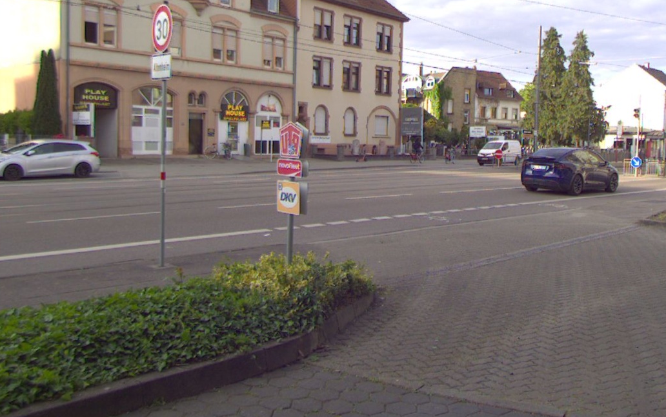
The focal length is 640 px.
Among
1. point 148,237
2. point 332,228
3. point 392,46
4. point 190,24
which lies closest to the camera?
point 148,237

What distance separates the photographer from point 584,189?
22.3m

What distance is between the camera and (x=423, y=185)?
22.2 metres

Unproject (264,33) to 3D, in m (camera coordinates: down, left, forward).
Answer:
(-11.32, 4.58, 42.65)

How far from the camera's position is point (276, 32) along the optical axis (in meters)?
43.0

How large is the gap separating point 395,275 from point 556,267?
228 centimetres

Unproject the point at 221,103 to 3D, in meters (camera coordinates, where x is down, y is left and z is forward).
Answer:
(-6.46, 7.02, 40.59)

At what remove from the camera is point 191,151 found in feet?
128

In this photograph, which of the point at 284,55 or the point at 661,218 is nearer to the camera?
the point at 661,218

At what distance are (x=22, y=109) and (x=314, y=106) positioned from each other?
19.7 meters

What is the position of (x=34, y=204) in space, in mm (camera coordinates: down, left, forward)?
(-106, 6523, 14427)

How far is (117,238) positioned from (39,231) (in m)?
1.42

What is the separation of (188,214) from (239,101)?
2880 centimetres

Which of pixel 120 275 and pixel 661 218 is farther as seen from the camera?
pixel 661 218

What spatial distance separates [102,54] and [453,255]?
98.2 feet

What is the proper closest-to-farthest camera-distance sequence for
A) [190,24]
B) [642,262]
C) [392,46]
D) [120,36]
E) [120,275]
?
1. [120,275]
2. [642,262]
3. [120,36]
4. [190,24]
5. [392,46]

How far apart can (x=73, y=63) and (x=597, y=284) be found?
3207 cm

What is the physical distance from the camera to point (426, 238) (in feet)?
37.3

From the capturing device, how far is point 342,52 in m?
48.0

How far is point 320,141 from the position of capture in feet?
154

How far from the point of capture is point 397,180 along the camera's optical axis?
2437 centimetres

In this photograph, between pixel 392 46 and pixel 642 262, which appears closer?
pixel 642 262

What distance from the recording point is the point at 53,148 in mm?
25770
